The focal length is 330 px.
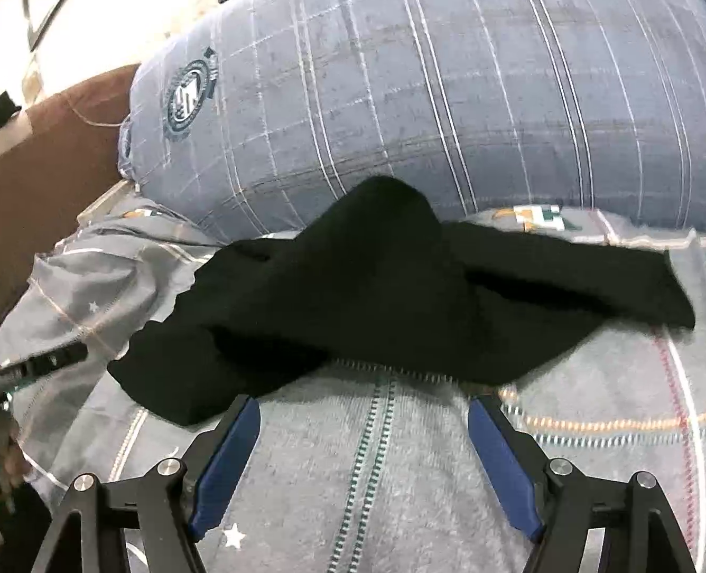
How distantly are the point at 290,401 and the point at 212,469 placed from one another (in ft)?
0.48

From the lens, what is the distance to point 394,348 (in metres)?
0.18

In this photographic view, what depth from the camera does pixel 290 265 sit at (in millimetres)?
199

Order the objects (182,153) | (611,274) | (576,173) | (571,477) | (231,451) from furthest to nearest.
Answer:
(182,153) > (576,173) > (611,274) > (231,451) > (571,477)

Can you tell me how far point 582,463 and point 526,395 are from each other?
0.05 m

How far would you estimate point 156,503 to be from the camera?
0.05 m

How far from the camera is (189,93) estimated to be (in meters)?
0.44

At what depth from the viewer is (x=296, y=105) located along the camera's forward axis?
38.9 centimetres

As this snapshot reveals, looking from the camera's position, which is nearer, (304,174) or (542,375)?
(542,375)

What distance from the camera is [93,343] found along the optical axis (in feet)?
1.12

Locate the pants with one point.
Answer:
[384,299]

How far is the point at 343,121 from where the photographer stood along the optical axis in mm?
377

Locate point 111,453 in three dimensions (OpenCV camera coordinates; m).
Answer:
(-0.231, 0.151, 0.214)

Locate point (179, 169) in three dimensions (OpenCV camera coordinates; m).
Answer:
(-0.306, -0.213, 0.494)

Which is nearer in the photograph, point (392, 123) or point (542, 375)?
point (542, 375)

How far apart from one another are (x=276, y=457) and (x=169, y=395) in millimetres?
121

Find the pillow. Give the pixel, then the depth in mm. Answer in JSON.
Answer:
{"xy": [463, 88], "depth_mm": 313}

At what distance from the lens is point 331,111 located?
377 millimetres

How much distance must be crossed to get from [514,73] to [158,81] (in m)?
0.60
